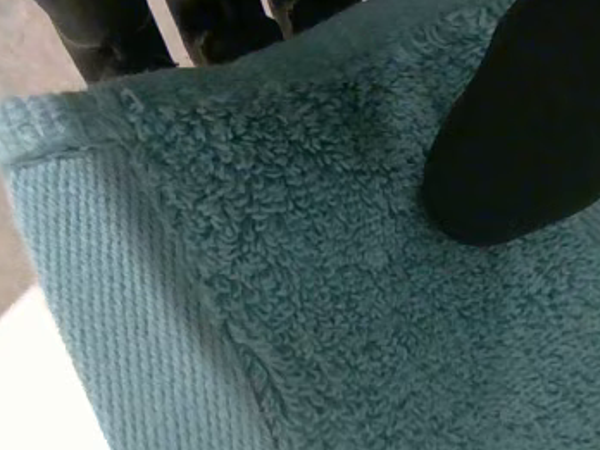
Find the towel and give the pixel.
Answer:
[414, 421]

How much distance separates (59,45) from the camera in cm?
62.5

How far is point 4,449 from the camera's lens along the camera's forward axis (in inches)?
17.67

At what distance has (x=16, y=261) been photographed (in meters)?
0.656

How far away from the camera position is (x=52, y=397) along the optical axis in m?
0.453

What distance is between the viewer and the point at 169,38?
2.176 feet
